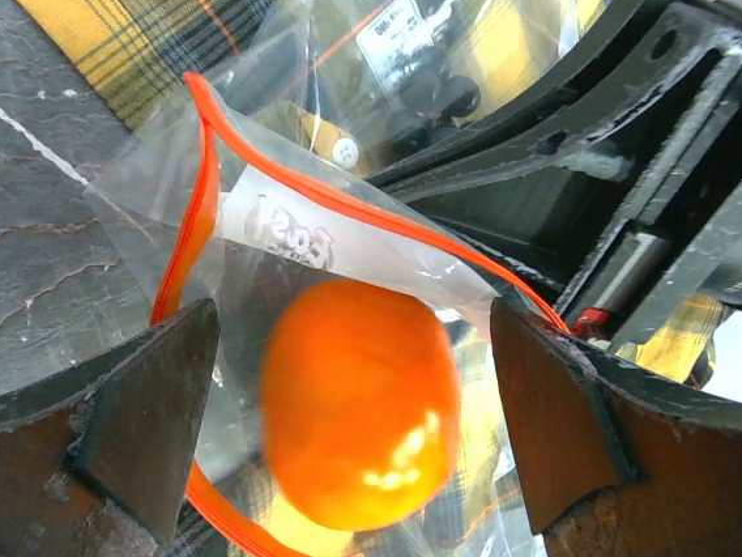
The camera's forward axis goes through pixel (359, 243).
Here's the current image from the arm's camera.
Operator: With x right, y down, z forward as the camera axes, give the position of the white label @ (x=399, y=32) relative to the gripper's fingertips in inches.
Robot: (0.8, -4.5, 3.2)
